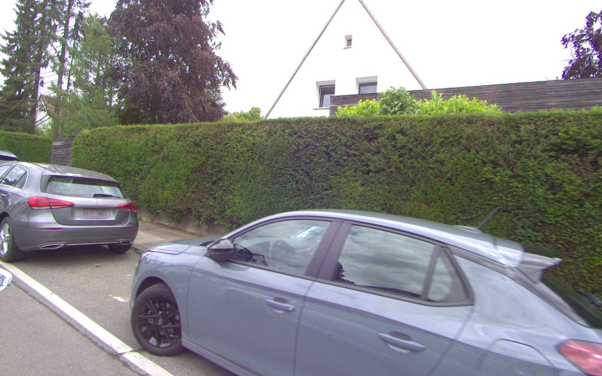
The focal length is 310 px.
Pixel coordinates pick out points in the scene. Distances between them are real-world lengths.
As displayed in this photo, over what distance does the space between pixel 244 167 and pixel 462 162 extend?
407 cm

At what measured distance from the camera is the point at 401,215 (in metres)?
4.77

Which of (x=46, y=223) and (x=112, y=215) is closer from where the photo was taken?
(x=46, y=223)

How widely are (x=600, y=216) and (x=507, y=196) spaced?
3.06ft

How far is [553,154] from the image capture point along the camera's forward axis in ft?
12.6

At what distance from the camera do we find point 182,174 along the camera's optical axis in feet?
25.0

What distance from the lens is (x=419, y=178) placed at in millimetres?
4622

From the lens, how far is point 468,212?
431cm

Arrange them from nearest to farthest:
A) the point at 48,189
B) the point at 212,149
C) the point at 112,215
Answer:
1. the point at 48,189
2. the point at 112,215
3. the point at 212,149

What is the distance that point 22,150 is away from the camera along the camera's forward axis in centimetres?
1647

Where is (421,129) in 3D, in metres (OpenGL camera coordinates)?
(1.81, 0.98, -4.70)

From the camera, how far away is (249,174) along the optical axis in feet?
21.3

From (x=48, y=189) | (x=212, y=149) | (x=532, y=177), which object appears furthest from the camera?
(x=212, y=149)

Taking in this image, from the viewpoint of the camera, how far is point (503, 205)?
409cm

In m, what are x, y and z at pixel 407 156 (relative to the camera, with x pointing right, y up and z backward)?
(1.66, 0.61, -4.88)

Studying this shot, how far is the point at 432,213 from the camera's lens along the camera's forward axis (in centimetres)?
452

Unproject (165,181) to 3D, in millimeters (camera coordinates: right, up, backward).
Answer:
(-3561, 384, -8060)

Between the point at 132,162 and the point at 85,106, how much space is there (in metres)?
14.1

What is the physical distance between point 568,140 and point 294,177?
397 centimetres

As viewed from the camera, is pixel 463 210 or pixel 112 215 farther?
pixel 112 215

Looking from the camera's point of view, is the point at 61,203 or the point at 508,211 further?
the point at 61,203

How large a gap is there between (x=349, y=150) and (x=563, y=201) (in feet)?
9.62

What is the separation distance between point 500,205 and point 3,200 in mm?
7144
